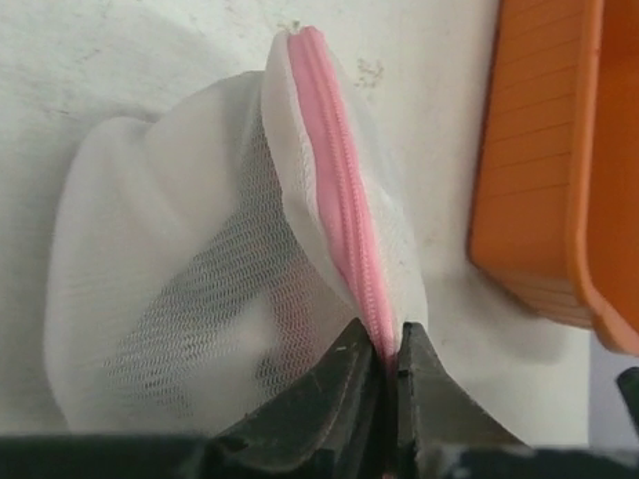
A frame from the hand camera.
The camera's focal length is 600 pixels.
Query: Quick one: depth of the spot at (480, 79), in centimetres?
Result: 52 centimetres from the camera.
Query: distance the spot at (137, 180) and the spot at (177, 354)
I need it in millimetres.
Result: approx 54 millimetres
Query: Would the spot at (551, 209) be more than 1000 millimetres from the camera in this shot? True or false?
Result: false
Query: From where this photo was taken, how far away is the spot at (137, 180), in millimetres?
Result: 186 millimetres from the camera.
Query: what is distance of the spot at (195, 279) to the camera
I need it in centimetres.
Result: Roughly 17 centimetres.
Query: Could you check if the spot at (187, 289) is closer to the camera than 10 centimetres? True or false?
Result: false
